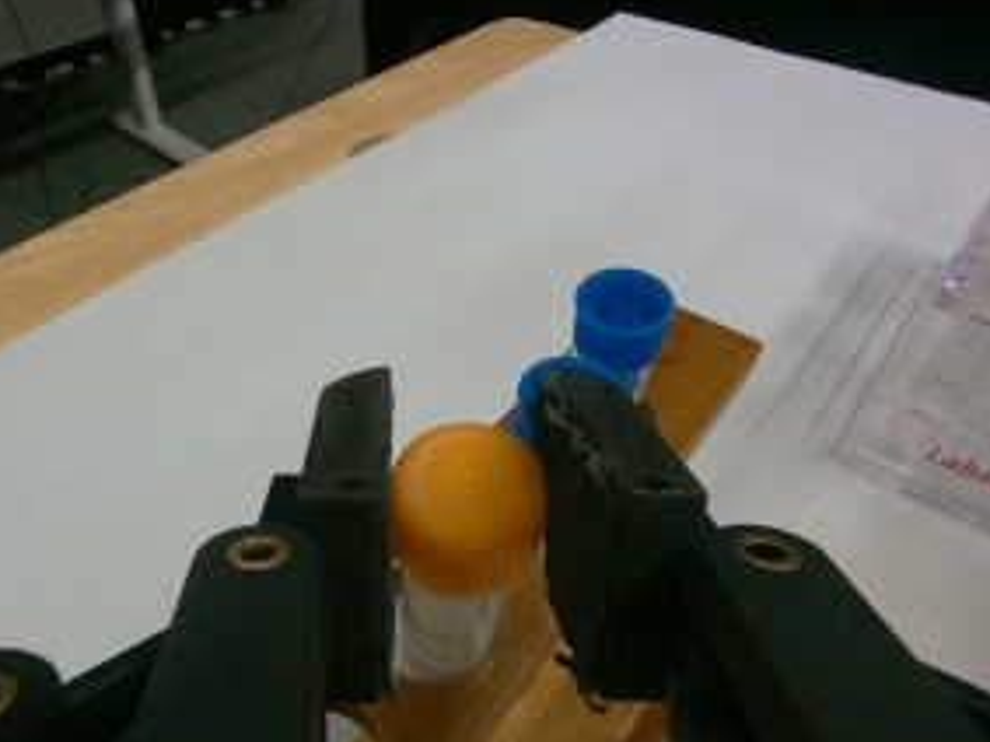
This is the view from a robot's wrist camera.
**Question:** In standard image pixel coordinates, would the check x(the orange cap @ <470, 474>) < x(the blue cap @ <624, 295>) pass?
**Answer:** yes

**Question:** Which side of the orange cap @ <470, 474>, left or right in the camera view, faces away from the blue cap @ <624, 295>?
**Answer:** left

**Question:** If this photo were rotated 180 degrees, which would then sit nearer the top edge, the blue cap @ <624, 295> or the orange cap @ <470, 474>?
**Answer:** the orange cap

